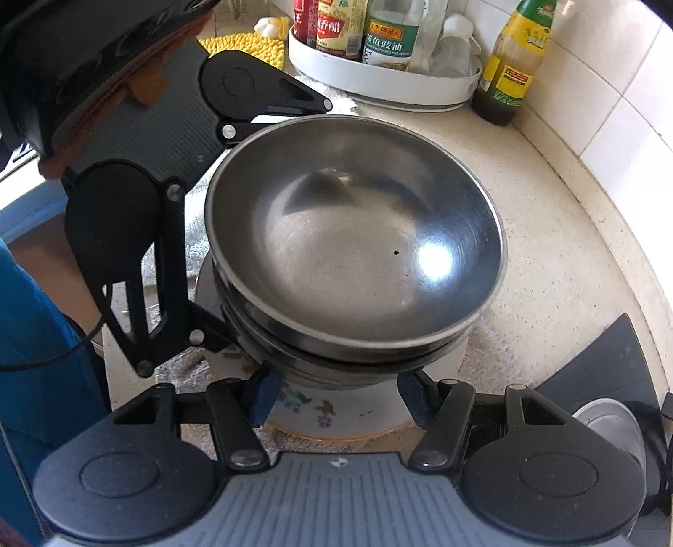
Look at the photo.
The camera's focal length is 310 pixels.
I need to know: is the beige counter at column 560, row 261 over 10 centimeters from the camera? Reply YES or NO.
YES
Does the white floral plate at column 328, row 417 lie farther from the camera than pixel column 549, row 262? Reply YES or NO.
NO
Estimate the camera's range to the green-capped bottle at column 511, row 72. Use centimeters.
About 29.1 centimeters
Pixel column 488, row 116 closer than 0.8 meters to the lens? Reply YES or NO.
YES
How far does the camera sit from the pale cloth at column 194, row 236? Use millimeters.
About 229 millimeters
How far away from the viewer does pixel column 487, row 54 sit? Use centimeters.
About 37.1 centimeters
